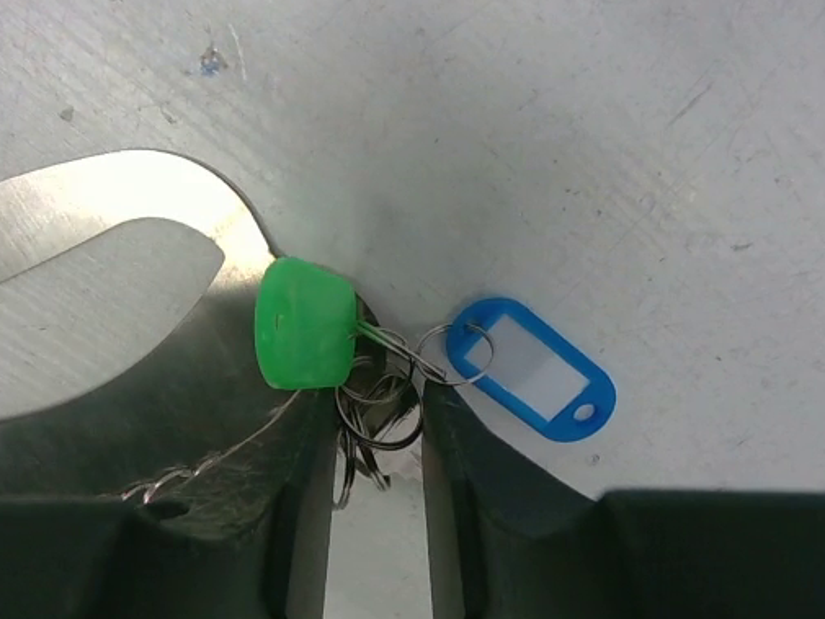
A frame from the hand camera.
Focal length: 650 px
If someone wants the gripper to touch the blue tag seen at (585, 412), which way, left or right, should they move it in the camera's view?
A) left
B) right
B)
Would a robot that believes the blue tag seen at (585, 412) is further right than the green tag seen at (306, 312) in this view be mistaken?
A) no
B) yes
A)
